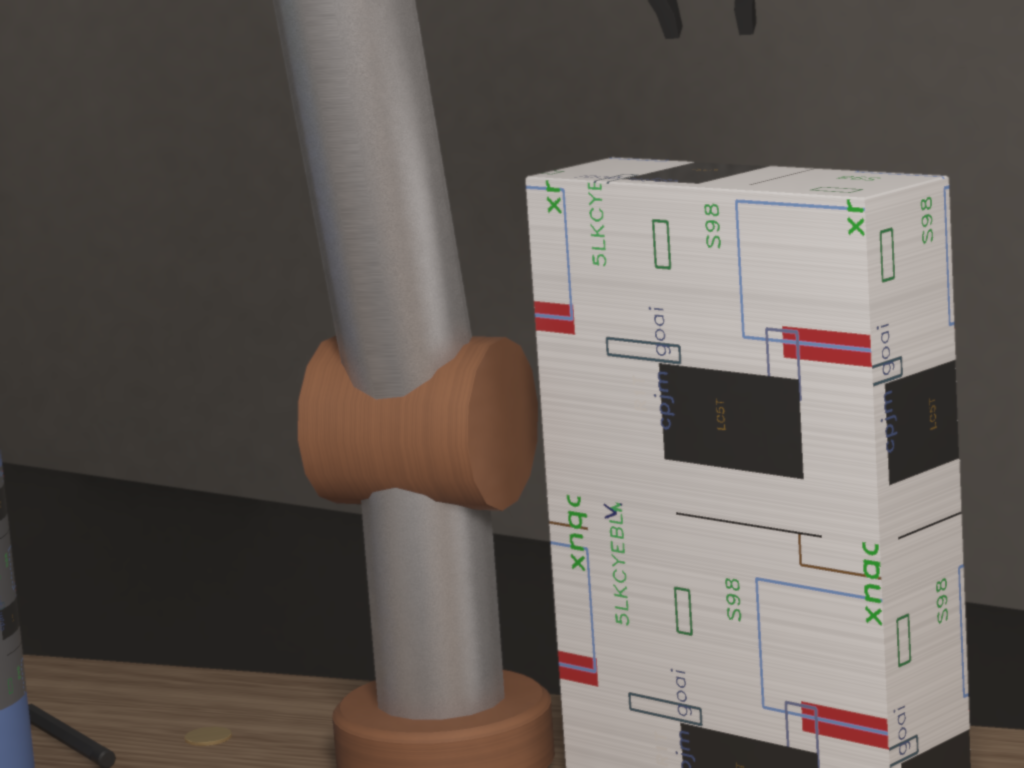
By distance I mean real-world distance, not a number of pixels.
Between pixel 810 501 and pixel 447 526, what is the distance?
0.195 metres

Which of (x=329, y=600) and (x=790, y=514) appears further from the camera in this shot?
(x=329, y=600)

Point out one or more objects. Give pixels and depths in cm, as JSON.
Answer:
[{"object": "pencil", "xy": [71, 737], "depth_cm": 147.5}]

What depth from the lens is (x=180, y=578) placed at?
164.49 inches

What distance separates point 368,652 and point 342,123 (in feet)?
8.283

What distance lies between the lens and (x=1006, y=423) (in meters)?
3.711

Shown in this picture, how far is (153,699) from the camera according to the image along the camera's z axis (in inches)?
61.04

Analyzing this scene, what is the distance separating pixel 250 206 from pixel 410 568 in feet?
10.344

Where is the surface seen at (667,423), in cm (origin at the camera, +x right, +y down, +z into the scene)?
(6.8, 1.7, 129.0)

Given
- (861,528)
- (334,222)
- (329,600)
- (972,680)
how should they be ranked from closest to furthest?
(861,528) < (334,222) < (972,680) < (329,600)

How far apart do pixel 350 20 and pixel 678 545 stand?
0.272m

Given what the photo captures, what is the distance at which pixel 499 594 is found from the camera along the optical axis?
13.081ft

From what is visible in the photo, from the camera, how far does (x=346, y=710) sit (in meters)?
1.399

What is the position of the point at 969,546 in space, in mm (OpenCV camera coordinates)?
(591, 210, 3784)

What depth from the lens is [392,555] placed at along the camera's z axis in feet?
4.480

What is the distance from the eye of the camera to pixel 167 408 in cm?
468.7

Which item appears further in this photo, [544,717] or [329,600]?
[329,600]

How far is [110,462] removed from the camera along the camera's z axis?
4801 mm
